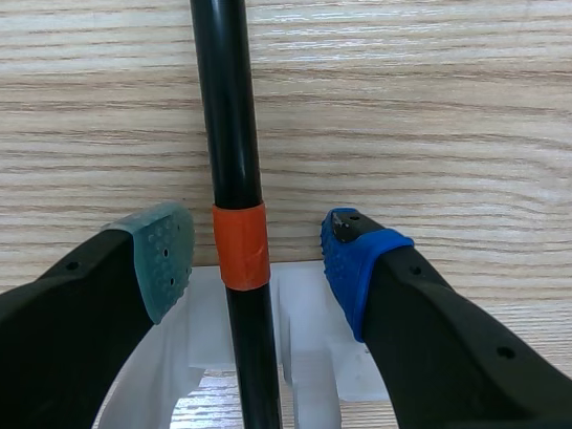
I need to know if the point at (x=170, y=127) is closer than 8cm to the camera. No.
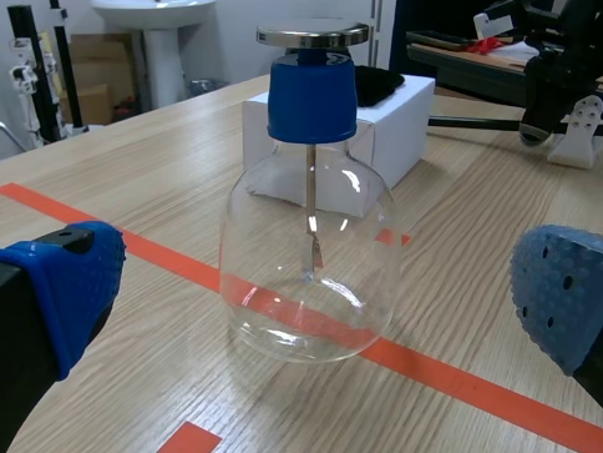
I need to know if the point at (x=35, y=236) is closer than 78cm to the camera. Yes.
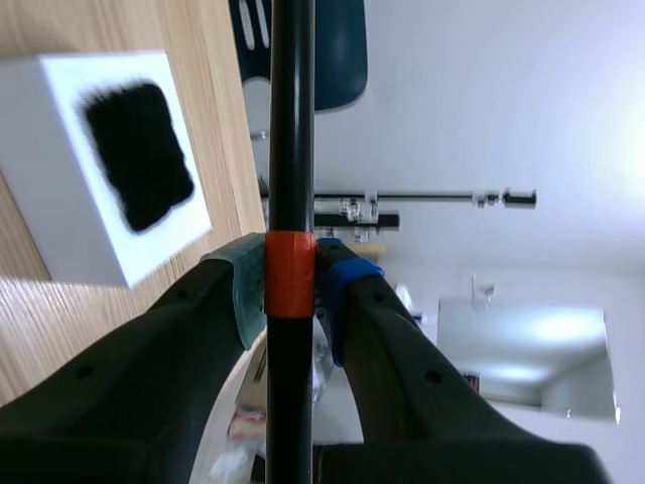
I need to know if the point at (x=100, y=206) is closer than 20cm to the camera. No.
